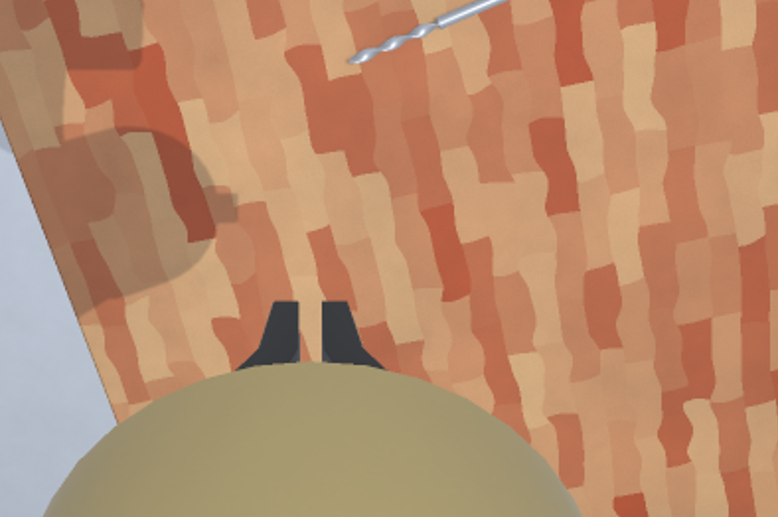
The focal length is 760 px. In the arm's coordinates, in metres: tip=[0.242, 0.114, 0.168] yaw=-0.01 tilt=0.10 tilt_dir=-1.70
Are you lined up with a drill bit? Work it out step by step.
Drill bit: at (439, 24)
Where the gripper would land: (314, 113)
Gap right in the image: about 0.055 m
Gap up in the image: about 0.043 m
Image right, in the arm's axes = (cos(yaw), sin(yaw)) = (cos(-0.01), sin(-0.01)) = (1.000, -0.010)
Image up, in the arm's axes = (-sin(yaw), cos(yaw)) = (0.010, 1.000)
Move = gap right * image right + gap up * image up = 0.055 * (1.000, -0.010) + 0.043 * (0.010, 1.000) = (0.055, 0.042) m
New position = tip + move = (0.242, 0.114) + (0.055, 0.042) = (0.297, 0.156) m
Distance to move = sqrt(0.055^2 + 0.042^2) = 0.069 m
Lined up (within 0.02 m)? 0.069 >= 0.02, so no
